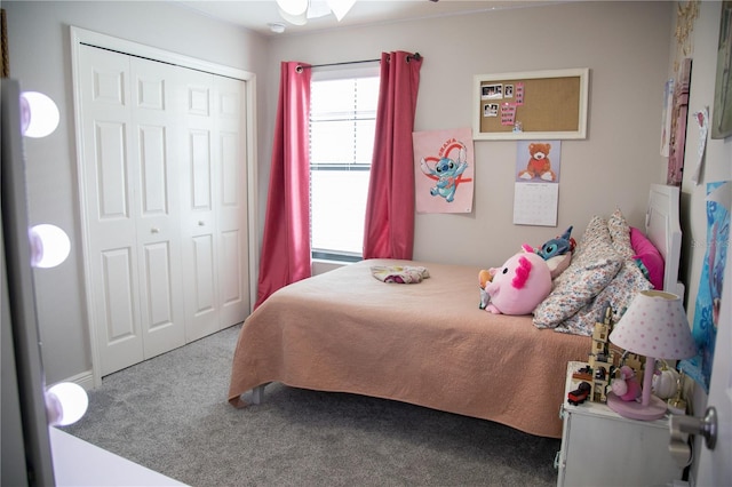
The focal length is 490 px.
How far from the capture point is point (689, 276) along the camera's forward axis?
1.77 metres

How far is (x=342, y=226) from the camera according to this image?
4.19 meters

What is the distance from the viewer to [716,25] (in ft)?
5.26

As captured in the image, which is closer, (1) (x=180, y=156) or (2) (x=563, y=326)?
(2) (x=563, y=326)

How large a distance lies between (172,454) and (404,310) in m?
1.27

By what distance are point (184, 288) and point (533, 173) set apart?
2658 mm

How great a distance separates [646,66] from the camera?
299 centimetres

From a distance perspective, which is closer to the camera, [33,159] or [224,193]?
[33,159]

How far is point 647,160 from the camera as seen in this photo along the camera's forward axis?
3055mm

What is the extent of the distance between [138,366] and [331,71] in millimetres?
2647

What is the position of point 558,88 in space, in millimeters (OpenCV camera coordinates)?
(1274, -1024, 3217)

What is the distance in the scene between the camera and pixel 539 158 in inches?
131

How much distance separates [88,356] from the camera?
2945 millimetres

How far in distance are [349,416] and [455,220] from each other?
1699 mm

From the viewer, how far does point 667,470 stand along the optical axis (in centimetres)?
148

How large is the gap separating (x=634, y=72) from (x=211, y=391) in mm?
3242

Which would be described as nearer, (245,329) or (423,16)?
(245,329)

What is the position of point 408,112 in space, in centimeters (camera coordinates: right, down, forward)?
(32, -98, 365)

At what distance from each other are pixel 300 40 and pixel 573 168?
2.42 m

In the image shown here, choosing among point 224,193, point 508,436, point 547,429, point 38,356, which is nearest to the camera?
point 38,356

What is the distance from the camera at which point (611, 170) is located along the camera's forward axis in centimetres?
316

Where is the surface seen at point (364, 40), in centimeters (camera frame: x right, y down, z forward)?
(-1, -159, 380)

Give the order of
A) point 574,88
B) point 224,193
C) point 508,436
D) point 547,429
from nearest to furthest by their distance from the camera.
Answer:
point 547,429
point 508,436
point 574,88
point 224,193
